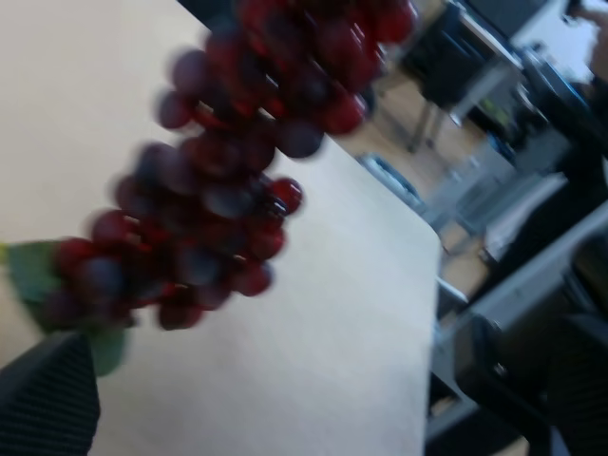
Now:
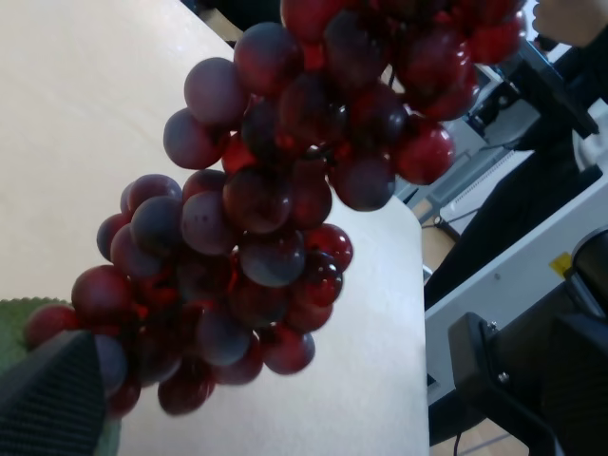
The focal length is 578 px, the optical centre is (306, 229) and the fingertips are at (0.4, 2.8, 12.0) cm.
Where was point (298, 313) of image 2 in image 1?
[256, 245]
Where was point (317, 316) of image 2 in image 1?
[271, 246]
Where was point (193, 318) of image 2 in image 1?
[174, 248]
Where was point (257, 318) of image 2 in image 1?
[221, 246]
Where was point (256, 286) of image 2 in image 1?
[217, 219]
